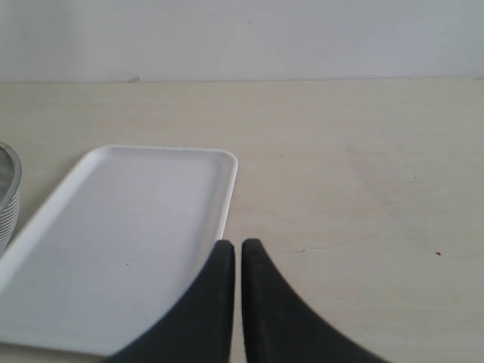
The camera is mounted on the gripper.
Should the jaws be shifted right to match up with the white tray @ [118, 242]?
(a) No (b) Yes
(a)
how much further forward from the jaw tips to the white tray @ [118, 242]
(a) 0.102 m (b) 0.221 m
(b)
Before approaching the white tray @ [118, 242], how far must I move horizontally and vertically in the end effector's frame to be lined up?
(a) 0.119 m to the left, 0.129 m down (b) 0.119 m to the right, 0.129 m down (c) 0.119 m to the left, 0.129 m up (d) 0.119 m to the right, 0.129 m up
(a)
